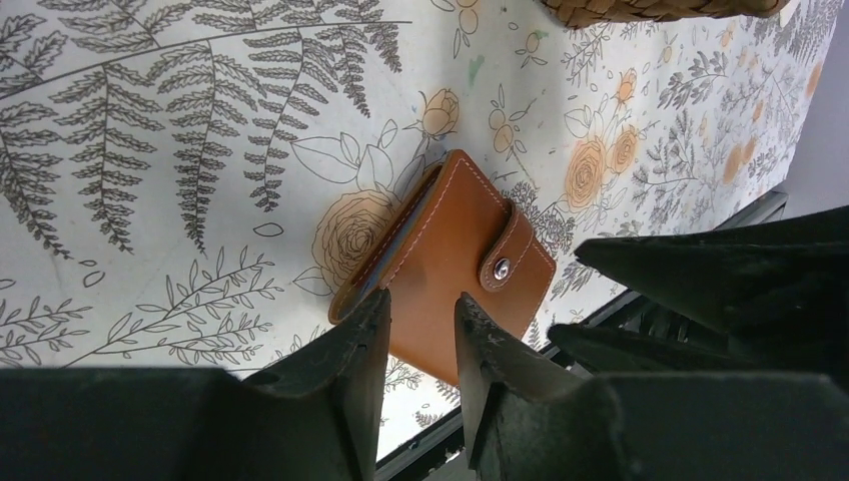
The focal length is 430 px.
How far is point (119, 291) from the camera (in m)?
0.114
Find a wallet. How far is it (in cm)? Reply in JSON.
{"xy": [458, 246], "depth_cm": 16.9}
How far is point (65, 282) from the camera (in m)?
0.106
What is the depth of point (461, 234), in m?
0.168
